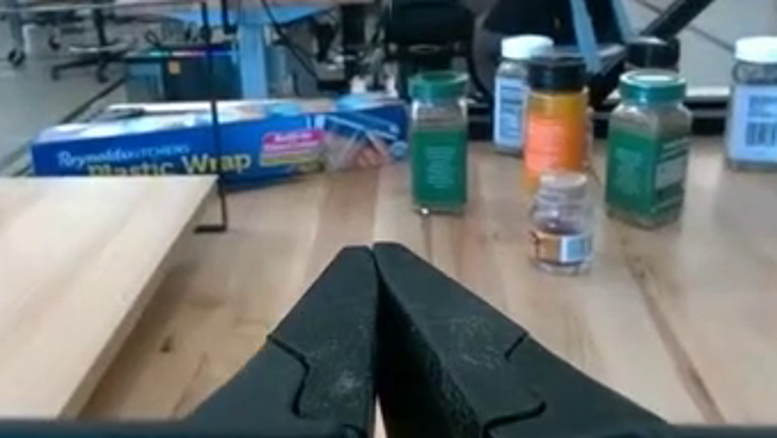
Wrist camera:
To push the orange-filled bottle near (558, 113) away from the white-capped jar near (762, 97), should I put my hand on the right or left side of the orange-filled bottle near (558, 113), as seen from the camera?
(A) left (B) right
Answer: (B)
Suppose the image were accidentally flipped horizontally. Would the orange-filled bottle near (558, 113) then show up to the right or left of the white-capped jar near (762, 97)?
(A) right (B) left
Answer: (A)
